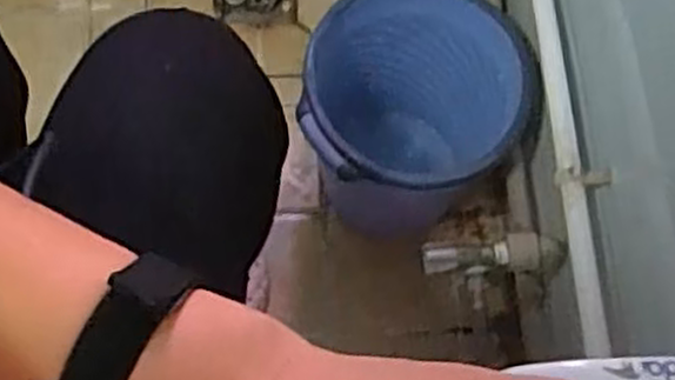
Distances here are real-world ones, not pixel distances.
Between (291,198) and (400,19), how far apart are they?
274mm

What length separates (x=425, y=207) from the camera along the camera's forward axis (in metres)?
1.042

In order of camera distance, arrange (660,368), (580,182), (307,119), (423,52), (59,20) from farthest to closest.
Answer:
1. (59,20)
2. (423,52)
3. (307,119)
4. (580,182)
5. (660,368)

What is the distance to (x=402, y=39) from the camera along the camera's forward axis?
969mm

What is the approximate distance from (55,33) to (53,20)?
0.65 inches

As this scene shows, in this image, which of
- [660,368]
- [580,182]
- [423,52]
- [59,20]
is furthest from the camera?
[59,20]

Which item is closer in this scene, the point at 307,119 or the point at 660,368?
the point at 660,368

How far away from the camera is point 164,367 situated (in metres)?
0.286

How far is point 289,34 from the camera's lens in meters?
1.184

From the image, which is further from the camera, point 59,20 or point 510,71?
point 59,20

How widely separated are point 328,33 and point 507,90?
197 millimetres

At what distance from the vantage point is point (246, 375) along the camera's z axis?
29.1 centimetres

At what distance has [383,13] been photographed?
946mm

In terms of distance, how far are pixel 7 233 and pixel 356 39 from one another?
0.703 m

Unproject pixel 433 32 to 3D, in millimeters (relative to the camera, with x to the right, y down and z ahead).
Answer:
(100, -164, 956)

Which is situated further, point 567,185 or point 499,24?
point 499,24

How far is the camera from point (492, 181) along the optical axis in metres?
1.038

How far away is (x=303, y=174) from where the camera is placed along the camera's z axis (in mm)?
1120

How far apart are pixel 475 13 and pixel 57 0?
20.79 inches

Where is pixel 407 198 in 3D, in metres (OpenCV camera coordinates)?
(0.079, 0.009, 1.040)

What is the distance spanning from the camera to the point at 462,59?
0.969 meters

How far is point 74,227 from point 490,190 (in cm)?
77.4

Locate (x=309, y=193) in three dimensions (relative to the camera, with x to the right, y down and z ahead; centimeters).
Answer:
(-3.4, 0.4, 111.9)
